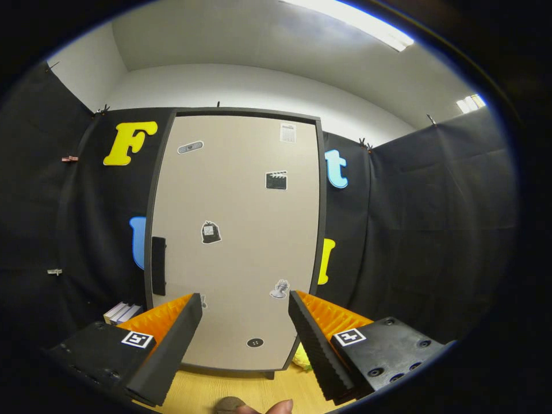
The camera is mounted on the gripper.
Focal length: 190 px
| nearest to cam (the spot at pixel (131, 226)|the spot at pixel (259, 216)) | the spot at pixel (259, 216) |
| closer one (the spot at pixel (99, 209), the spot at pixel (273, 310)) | the spot at pixel (273, 310) |
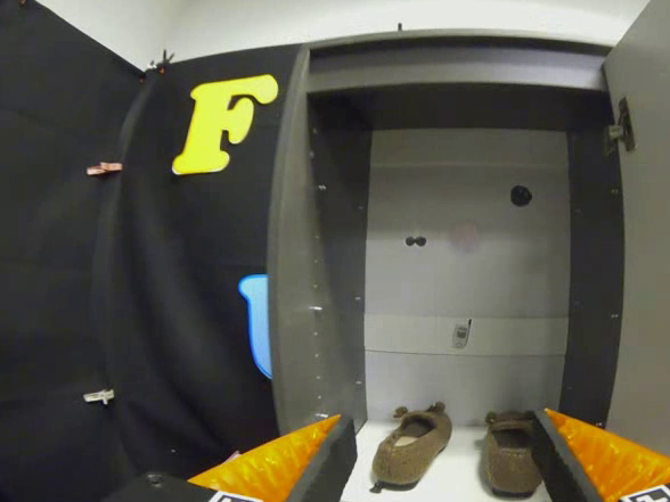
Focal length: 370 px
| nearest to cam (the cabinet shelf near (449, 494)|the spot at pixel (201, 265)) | the cabinet shelf near (449, 494) |
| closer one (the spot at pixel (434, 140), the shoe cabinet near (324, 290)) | the shoe cabinet near (324, 290) |
